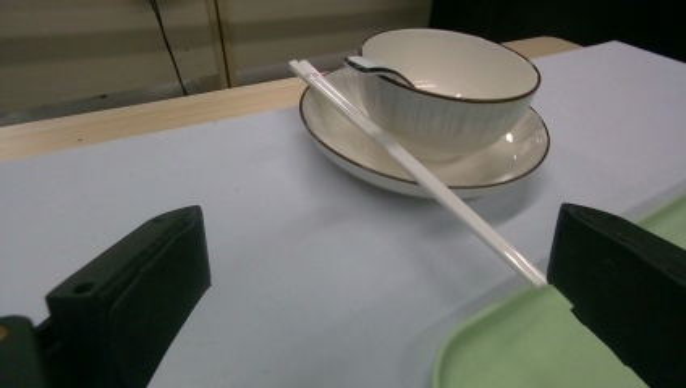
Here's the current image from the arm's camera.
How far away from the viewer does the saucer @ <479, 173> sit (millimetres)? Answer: approximately 247 mm
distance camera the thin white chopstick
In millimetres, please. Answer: approximately 194 mm
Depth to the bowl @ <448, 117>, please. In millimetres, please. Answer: approximately 194 mm
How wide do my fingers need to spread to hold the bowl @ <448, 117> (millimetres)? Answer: approximately 99 mm
